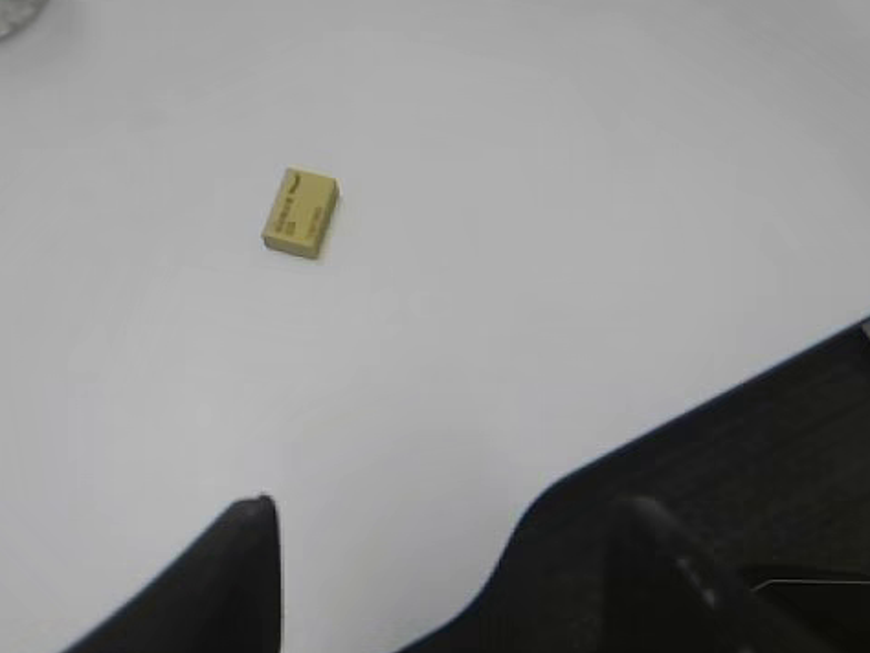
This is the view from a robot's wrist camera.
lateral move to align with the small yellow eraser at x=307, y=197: left: 0.048 m
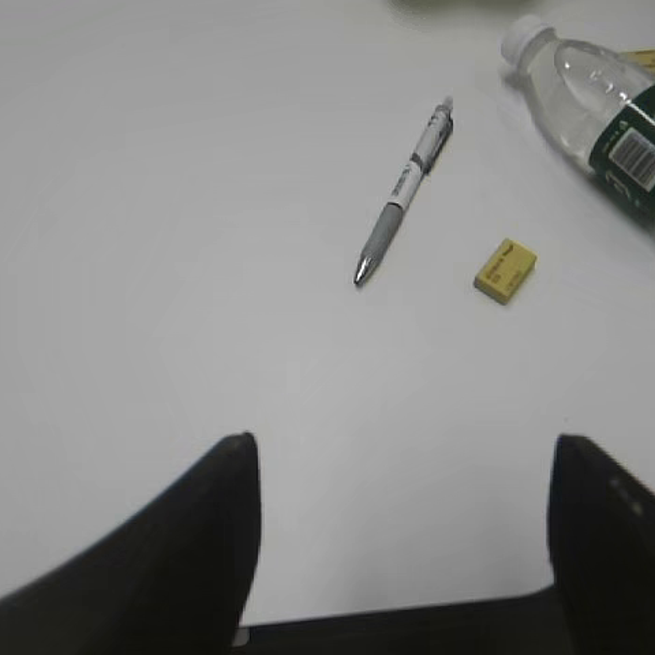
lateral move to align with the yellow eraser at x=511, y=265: right: 0.064 m
